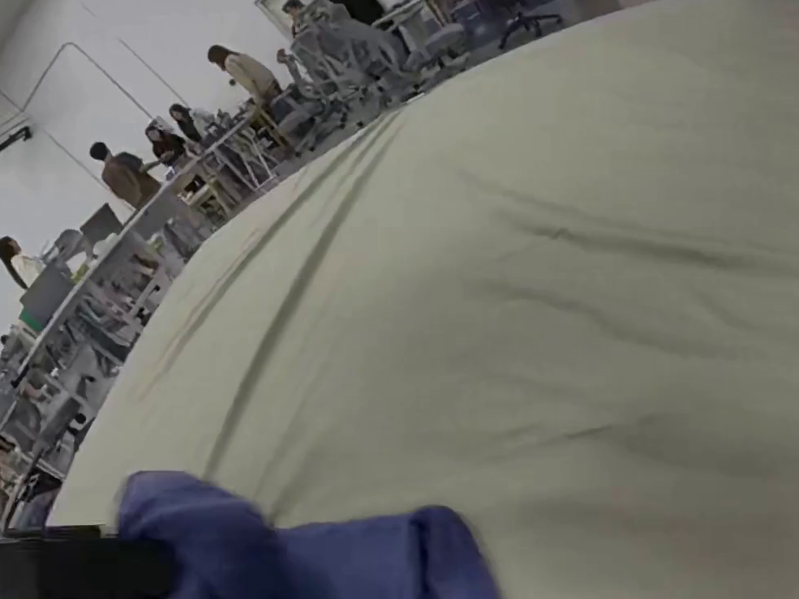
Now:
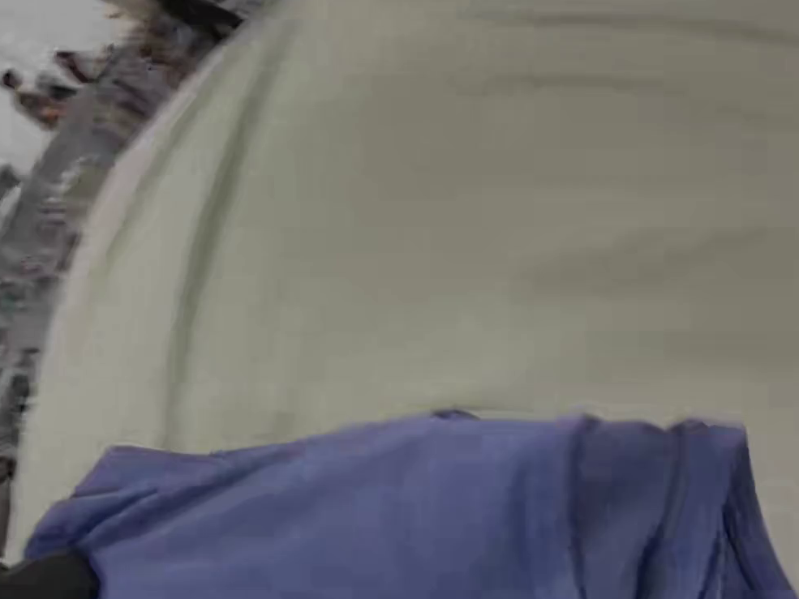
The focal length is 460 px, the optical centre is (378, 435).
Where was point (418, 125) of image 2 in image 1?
[428, 295]
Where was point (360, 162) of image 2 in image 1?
[385, 316]
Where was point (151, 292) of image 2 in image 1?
[220, 371]
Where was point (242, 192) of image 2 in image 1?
[303, 312]
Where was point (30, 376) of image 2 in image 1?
[83, 404]
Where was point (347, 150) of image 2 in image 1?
[379, 302]
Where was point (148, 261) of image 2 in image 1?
[222, 343]
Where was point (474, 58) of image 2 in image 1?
[482, 242]
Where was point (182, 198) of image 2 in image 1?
[259, 298]
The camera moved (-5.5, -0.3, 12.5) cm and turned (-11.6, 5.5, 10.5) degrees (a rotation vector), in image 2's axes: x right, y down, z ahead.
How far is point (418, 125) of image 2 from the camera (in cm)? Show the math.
Match in image 1: (428, 295)
Lens distortion: too large to triangulate
Depth by eye ≈ 29.5 cm
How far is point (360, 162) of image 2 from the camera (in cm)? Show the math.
Match in image 1: (385, 316)
Lens distortion: too large to triangulate
Depth by eye ≈ 32.3 cm
